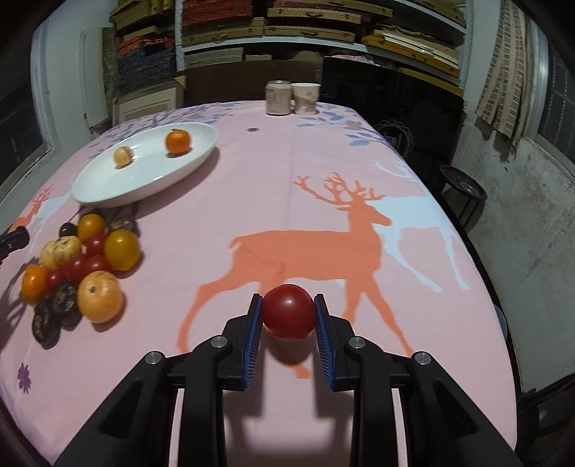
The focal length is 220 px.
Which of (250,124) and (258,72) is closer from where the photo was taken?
(250,124)

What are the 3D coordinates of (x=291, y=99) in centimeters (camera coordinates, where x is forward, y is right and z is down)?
(48.2, 0.7, -37.5)

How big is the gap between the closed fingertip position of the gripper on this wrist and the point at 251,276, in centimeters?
5.4

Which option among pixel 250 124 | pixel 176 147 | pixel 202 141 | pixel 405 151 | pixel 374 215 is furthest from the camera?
pixel 405 151

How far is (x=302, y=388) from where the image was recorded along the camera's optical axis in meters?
0.116

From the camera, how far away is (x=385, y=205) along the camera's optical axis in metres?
0.237

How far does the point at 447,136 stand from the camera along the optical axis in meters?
1.105

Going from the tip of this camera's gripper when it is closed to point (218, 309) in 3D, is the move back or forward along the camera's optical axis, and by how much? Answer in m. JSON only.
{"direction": "forward", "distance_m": 0.022}

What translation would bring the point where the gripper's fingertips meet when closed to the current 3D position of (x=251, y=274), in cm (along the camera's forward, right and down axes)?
(4.4, -3.1, -1.3)

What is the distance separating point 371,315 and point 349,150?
0.918 ft

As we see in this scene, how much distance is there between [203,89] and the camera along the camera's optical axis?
1074 millimetres

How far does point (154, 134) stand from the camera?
34.3 cm

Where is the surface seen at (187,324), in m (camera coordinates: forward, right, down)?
(0.140, -0.073, 0.057)

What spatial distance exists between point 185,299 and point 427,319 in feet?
0.621

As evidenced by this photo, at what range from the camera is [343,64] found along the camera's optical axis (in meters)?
0.899

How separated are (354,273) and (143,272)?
0.186m

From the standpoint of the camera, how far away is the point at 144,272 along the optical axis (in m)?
0.167

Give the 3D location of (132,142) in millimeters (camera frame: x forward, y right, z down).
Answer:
(325, -312, -204)

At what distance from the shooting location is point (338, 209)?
231 millimetres

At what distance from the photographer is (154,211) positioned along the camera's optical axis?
0.735 feet

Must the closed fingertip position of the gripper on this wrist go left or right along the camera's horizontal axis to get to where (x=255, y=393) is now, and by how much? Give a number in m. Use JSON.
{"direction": "left", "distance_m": 0.022}

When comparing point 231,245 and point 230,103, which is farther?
point 230,103

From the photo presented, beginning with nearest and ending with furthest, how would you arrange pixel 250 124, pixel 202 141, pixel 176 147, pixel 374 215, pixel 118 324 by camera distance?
1. pixel 118 324
2. pixel 374 215
3. pixel 176 147
4. pixel 202 141
5. pixel 250 124

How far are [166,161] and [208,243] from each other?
8.07 inches

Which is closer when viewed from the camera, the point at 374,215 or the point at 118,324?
the point at 118,324

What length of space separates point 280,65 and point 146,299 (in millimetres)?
1404

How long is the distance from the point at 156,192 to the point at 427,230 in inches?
12.30
